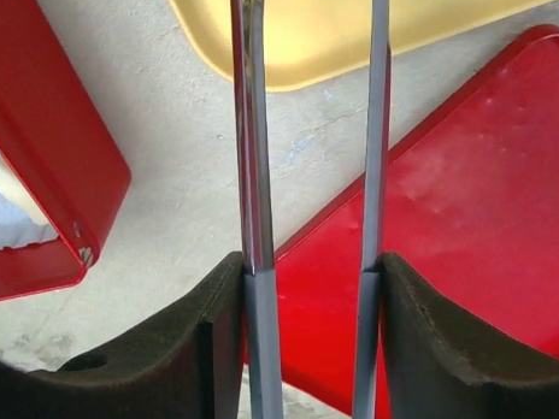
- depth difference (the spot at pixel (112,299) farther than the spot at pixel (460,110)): 79 millimetres
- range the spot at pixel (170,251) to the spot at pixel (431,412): 225 millimetres
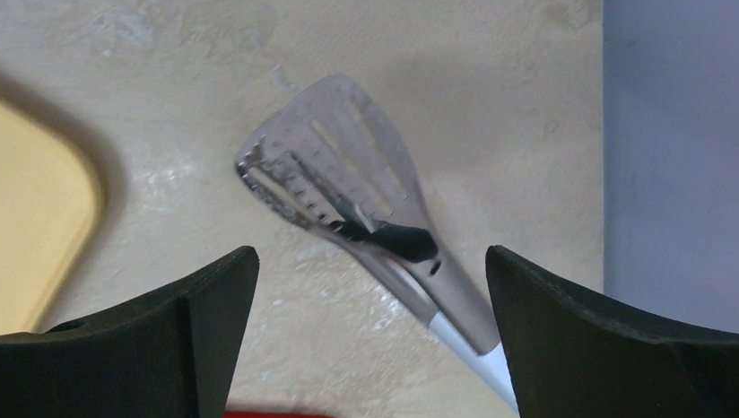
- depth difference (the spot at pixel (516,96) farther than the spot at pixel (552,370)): 111 millimetres
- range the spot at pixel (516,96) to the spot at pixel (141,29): 188 millimetres
